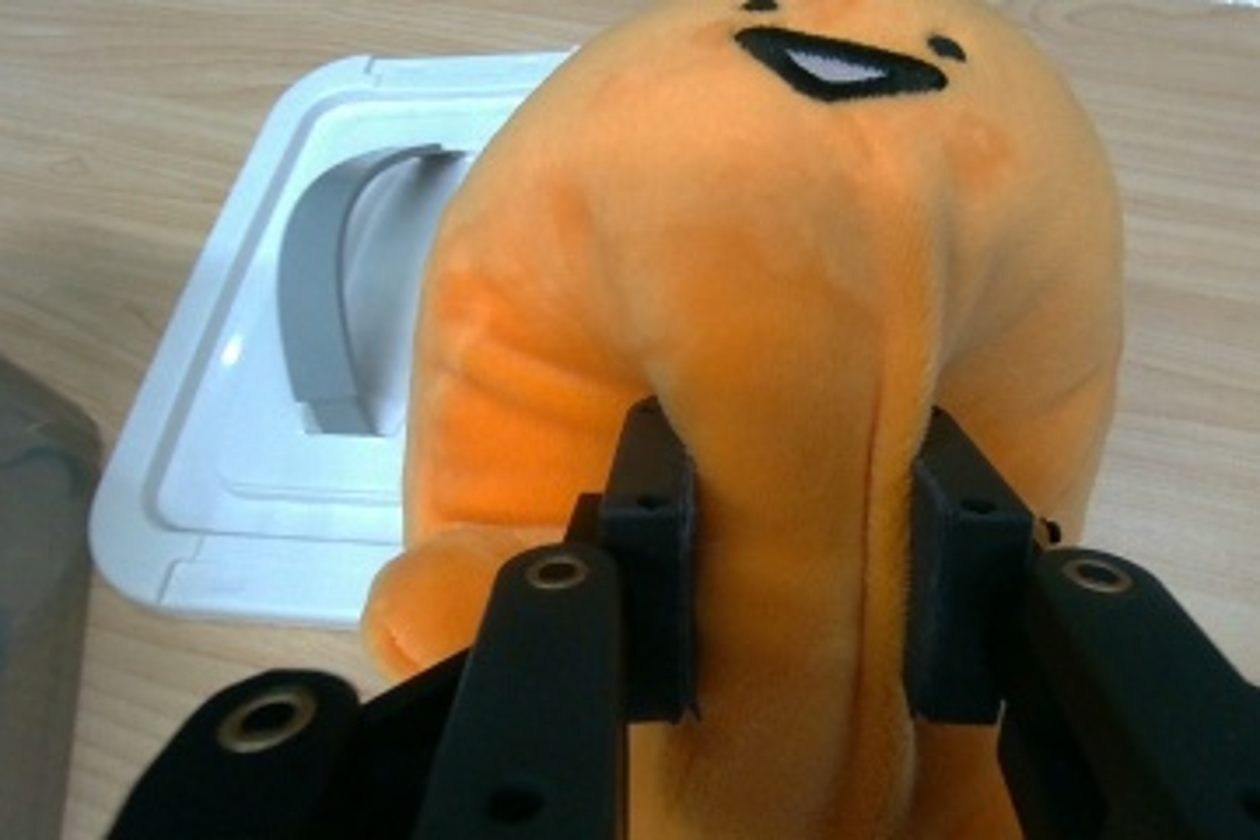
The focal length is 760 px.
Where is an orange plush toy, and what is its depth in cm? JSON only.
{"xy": [782, 225], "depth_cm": 8.7}
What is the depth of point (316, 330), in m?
0.235
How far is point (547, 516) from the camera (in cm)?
12.4
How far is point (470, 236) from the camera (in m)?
0.108
